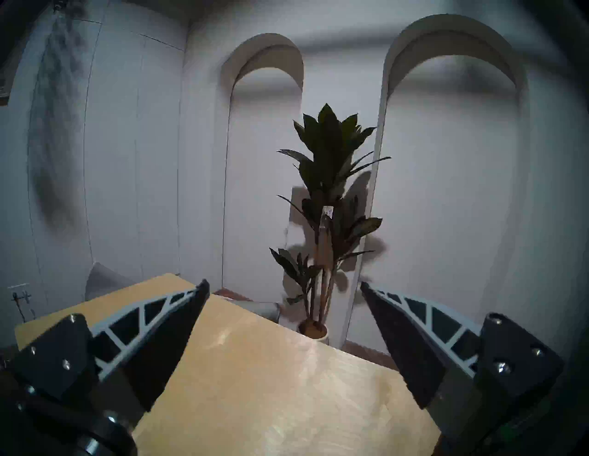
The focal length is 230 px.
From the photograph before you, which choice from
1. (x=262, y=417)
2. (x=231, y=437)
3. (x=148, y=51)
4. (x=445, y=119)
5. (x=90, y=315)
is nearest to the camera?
(x=231, y=437)

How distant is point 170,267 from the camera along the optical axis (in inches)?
85.44

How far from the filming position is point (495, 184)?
3.517ft

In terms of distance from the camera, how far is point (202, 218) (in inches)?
78.38

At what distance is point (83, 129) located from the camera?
125.6 centimetres

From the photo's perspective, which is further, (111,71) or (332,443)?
(111,71)

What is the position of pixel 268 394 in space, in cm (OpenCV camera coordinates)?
(-4.3, 34.5, 42.4)

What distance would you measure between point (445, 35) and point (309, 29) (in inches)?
33.49

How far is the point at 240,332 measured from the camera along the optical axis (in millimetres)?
598

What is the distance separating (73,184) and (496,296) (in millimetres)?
2699

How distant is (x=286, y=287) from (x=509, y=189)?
1.55 meters

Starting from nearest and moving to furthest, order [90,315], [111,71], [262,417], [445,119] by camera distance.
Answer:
[262,417], [90,315], [445,119], [111,71]

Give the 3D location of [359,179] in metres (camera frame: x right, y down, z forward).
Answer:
(0.403, -0.270, 1.273)

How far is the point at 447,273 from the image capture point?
127.6cm

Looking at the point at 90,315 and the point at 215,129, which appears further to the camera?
the point at 215,129

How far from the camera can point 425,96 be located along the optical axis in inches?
46.74

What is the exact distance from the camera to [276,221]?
1832 mm

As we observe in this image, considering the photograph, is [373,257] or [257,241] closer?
[373,257]

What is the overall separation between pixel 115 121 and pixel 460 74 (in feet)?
7.58

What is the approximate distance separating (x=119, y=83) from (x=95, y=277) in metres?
1.43

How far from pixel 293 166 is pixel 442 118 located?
100.9 cm

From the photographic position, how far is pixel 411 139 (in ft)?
4.17

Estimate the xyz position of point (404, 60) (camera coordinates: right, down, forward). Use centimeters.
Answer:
(70.8, -102.2, 120.0)
